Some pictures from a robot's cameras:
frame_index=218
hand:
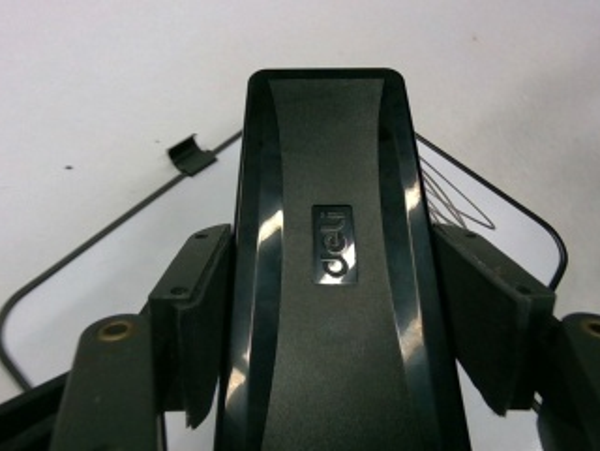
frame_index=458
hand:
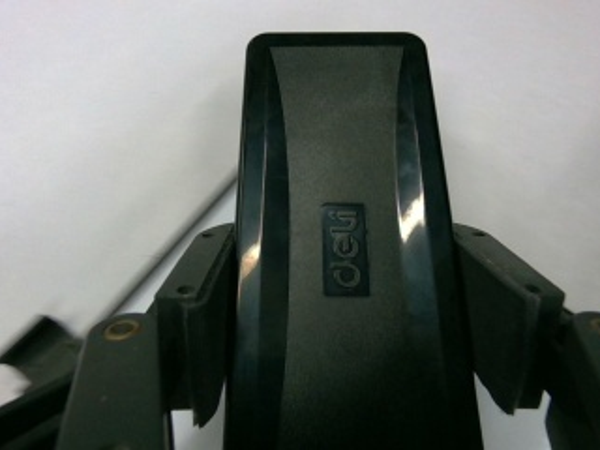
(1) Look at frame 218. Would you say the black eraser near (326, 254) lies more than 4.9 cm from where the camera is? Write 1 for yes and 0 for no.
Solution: 1
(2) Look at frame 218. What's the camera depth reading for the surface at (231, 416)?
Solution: about 7.2 cm
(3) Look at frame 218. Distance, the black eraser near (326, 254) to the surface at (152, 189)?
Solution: about 13.2 cm
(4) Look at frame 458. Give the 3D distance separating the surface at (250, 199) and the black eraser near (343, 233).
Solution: about 2.1 cm
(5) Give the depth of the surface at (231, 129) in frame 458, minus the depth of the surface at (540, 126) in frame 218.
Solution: -10.6 cm
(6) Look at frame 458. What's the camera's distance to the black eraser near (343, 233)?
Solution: about 8.4 cm
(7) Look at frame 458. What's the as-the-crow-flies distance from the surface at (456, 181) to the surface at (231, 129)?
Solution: about 7.7 cm
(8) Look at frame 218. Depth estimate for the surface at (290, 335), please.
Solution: about 7.8 cm
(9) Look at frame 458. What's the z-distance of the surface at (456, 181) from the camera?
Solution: about 13.2 cm
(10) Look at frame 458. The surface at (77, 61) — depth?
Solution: about 15.3 cm
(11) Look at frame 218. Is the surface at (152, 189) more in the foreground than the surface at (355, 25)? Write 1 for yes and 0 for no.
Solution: 1
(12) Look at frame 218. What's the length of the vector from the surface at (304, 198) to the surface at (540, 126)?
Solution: about 22.0 cm
